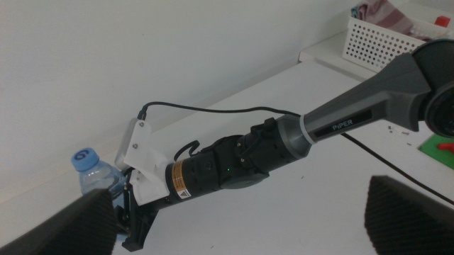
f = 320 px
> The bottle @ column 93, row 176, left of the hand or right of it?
Left.
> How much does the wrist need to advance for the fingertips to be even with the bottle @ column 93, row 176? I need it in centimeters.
Approximately 25.9 cm.
